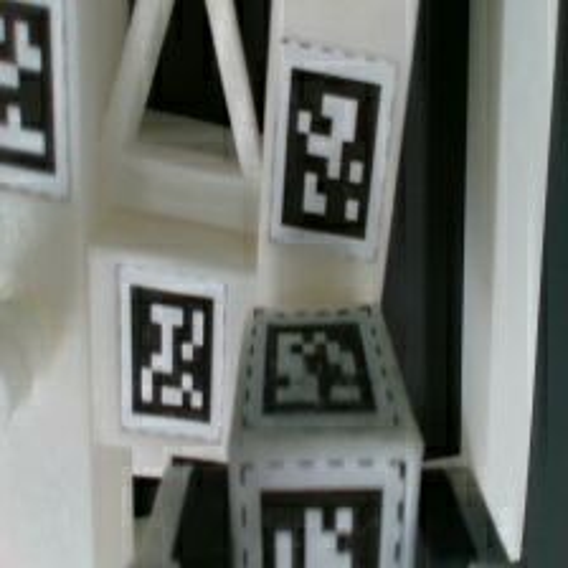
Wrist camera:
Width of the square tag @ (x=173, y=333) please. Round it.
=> 1 inch
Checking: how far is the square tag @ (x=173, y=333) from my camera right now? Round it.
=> 4 inches
